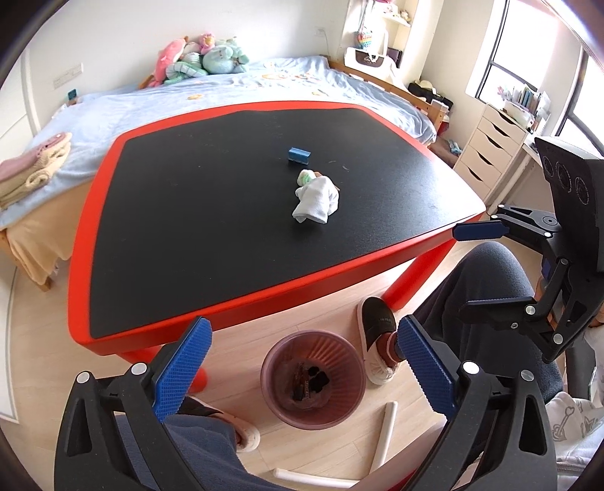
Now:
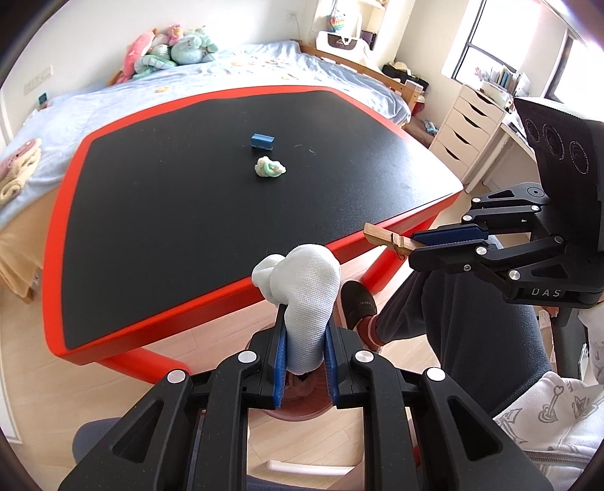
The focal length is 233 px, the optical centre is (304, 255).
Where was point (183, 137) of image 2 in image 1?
[219, 145]
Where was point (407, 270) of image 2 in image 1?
[430, 287]
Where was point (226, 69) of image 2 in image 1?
[257, 81]
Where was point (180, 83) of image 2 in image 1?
[213, 92]
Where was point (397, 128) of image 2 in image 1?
[423, 147]
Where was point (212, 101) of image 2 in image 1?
[247, 112]
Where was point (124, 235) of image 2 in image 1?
[161, 234]
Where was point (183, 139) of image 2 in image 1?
[220, 147]
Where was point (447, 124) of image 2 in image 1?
[471, 145]
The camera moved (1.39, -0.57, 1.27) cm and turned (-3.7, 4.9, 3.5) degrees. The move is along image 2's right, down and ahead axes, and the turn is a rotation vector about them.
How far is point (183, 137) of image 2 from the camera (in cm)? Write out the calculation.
Same point in image 1: (219, 145)
Lens distortion: too large to triangulate
Depth by eye ≈ 31.2 cm
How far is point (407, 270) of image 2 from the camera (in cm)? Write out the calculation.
Same point in image 1: (430, 287)
Lens distortion: too large to triangulate
Depth by eye ≈ 84.1 cm
